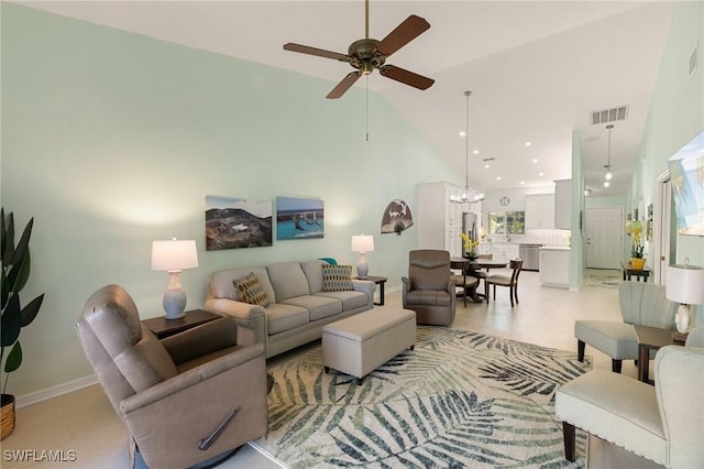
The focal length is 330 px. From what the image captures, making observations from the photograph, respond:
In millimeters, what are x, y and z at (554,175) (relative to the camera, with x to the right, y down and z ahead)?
(5758, -1670, 9289)

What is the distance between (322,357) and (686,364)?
2685 millimetres

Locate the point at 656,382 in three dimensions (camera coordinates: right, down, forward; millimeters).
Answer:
(1373, 668, 1478)

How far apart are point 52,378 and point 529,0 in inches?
226

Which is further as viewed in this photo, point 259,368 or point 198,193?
point 198,193

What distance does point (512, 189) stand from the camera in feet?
36.2

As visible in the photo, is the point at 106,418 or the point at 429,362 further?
the point at 429,362

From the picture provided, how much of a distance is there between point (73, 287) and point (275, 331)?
183 cm

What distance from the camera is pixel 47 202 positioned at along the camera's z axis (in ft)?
9.09

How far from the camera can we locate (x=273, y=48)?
155 inches

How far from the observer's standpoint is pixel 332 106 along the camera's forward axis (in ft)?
17.6

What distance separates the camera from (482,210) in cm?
1131

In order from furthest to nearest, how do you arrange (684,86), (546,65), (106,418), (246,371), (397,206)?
(397,206), (546,65), (684,86), (106,418), (246,371)

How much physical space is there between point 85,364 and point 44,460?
3.64 ft

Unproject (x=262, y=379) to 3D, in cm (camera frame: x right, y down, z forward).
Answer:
(-57, 92, 208)

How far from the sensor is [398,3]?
3.27 metres

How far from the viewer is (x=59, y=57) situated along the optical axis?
2.81 meters

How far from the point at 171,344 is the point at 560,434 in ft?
9.04

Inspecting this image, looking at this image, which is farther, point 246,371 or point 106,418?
point 106,418

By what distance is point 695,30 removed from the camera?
2.63 metres

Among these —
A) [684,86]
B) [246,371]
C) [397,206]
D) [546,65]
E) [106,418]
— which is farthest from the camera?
[397,206]

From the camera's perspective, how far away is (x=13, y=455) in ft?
6.85

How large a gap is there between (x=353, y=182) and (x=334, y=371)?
11.5 ft
